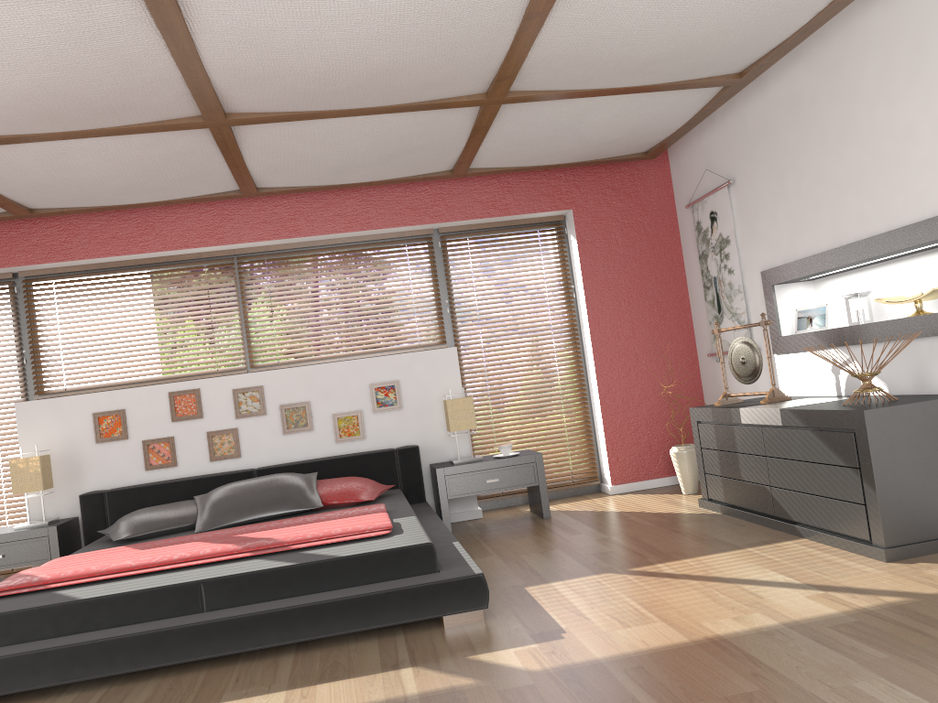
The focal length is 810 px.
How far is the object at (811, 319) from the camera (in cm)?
472.3
